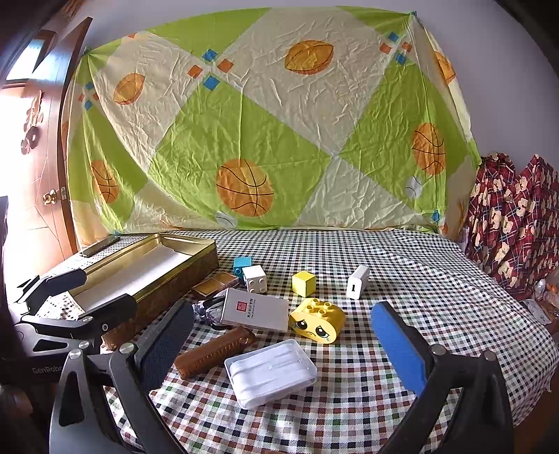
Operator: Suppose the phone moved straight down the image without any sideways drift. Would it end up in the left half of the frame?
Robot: Yes
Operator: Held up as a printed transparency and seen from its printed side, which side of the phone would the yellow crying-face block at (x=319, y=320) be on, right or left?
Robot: Right
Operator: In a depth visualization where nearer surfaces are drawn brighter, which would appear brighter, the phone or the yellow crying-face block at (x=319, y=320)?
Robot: The yellow crying-face block
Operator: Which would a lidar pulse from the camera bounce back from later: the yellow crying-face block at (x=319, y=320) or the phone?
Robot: The phone
